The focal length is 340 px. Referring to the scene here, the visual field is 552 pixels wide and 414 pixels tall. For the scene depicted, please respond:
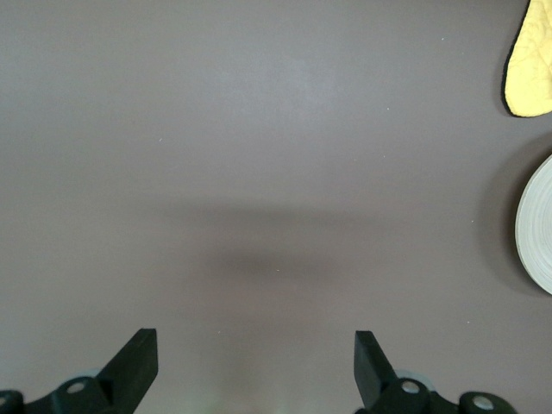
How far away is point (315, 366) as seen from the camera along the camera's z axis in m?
0.63

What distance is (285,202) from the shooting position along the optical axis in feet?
1.85

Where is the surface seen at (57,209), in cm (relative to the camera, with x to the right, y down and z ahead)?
(-38.1, -0.3, 57.1)

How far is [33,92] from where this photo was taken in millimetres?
531

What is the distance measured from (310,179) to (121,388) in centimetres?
46.5

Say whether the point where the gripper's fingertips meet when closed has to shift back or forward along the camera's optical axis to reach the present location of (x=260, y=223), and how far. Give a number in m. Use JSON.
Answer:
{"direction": "forward", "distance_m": 0.407}

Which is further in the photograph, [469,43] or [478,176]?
[478,176]

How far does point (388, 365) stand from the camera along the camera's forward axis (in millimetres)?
119

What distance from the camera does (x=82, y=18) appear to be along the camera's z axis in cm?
50.7

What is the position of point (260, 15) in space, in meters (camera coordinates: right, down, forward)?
(-0.028, -0.297, 0.503)

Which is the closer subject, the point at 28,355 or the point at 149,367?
the point at 149,367

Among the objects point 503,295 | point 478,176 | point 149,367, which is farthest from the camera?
point 503,295

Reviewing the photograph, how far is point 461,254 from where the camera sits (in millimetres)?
581

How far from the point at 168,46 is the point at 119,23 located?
81 millimetres

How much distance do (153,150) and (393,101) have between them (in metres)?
0.40

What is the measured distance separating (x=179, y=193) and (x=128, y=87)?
18.5 centimetres

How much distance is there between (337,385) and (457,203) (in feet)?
1.32

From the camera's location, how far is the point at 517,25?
503 millimetres

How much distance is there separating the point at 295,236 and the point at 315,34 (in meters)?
0.32

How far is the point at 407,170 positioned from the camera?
0.55m

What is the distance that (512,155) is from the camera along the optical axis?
545 millimetres

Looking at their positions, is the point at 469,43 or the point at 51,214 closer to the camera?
the point at 469,43

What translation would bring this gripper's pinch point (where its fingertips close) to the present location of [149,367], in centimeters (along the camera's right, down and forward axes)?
(-4.5, 0.5, -2.2)

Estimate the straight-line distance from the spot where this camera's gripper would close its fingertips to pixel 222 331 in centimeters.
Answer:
48.9

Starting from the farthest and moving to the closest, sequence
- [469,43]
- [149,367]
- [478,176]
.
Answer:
[478,176], [469,43], [149,367]

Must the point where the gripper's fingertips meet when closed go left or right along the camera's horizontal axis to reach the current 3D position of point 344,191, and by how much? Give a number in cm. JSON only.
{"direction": "right", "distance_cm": 12.1}

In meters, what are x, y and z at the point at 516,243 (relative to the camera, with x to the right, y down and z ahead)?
(0.414, 0.057, 0.577)
